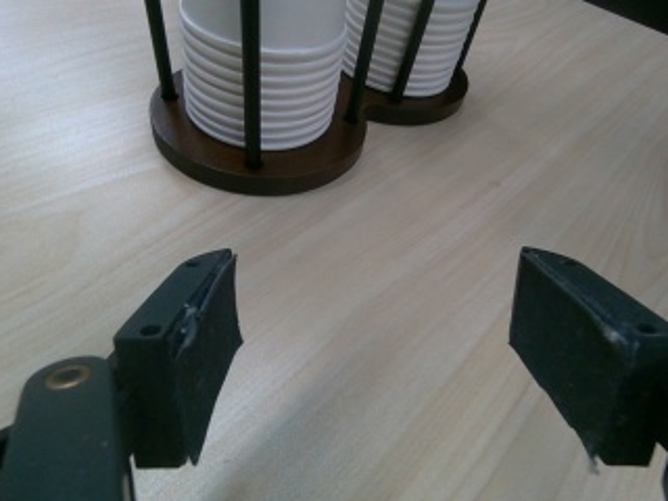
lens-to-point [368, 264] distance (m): 0.188
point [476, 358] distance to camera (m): 0.167
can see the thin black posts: Yes
